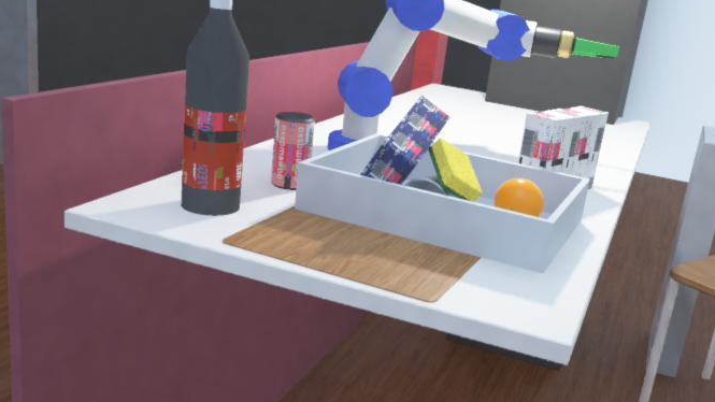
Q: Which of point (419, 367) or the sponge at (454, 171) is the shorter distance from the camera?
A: the sponge at (454, 171)
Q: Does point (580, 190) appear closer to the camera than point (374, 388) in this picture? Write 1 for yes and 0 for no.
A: 1
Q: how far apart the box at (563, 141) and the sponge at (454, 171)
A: ~0.36 meters
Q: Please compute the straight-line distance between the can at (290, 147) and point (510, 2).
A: ~1.28 meters
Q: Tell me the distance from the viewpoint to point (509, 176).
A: ~1.39 meters
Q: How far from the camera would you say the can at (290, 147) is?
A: ~1.33 meters
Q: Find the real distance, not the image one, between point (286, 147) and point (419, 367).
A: ~1.37 meters
